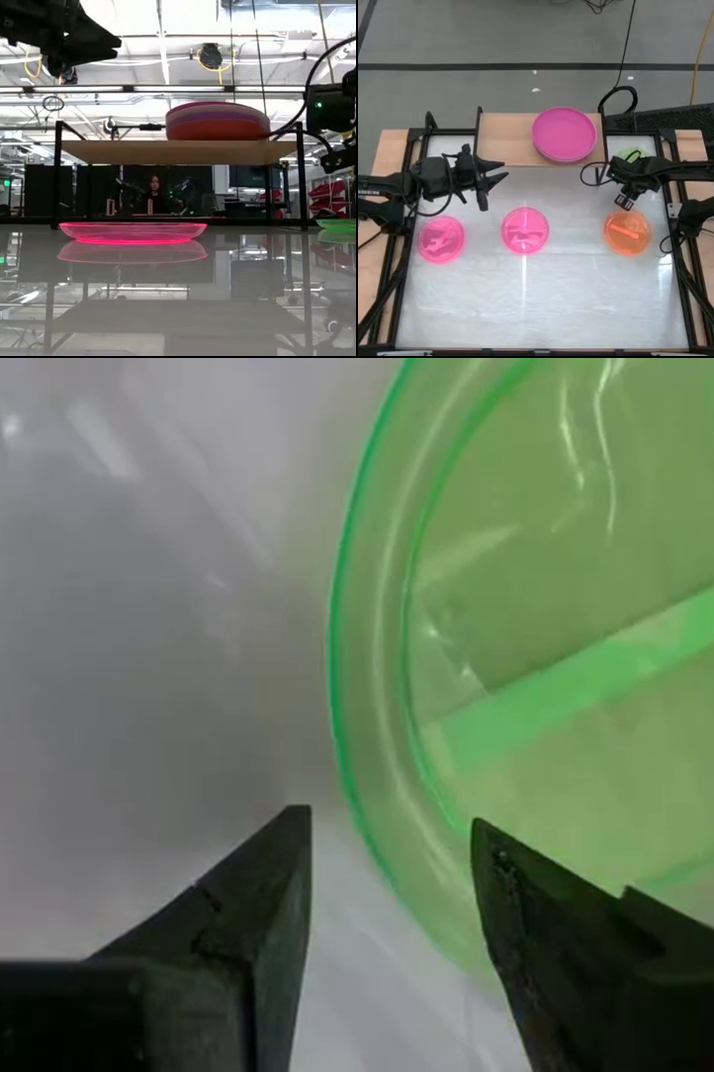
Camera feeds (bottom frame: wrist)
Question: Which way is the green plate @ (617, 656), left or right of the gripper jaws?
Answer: Hmm, right.

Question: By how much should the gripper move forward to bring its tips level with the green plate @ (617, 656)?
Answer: The green plate @ (617, 656): 1.6 inches.

